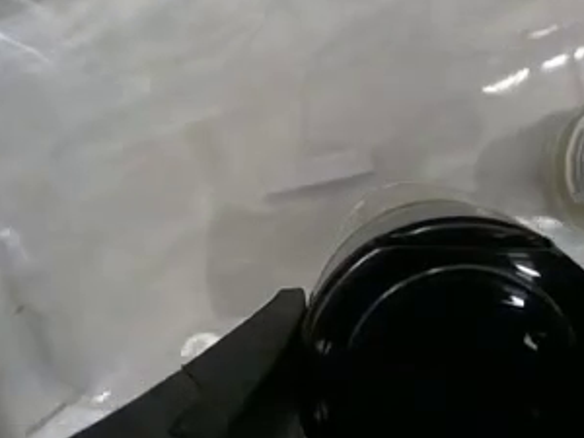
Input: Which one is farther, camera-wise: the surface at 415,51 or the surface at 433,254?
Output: The surface at 415,51
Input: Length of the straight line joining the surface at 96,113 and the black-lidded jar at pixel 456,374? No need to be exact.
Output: 0.17 m
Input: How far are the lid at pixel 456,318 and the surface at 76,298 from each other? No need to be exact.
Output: 0.17 m
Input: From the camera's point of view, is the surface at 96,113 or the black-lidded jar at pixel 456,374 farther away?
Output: The surface at 96,113
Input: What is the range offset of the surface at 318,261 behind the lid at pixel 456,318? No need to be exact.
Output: 0.13 m
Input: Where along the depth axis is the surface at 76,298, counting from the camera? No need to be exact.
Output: 0.22 m
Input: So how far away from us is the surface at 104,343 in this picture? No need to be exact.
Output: 0.22 m
